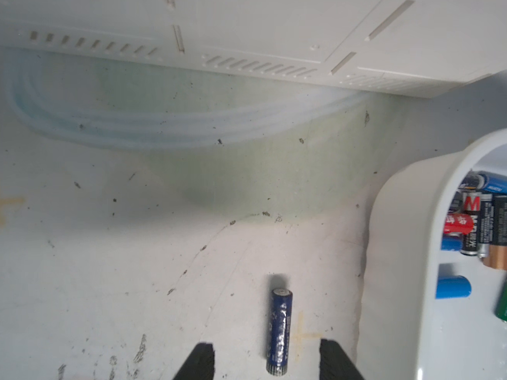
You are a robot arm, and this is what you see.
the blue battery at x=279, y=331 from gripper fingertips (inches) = 2.6
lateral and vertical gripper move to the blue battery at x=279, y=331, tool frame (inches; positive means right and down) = 0.3, 2.0
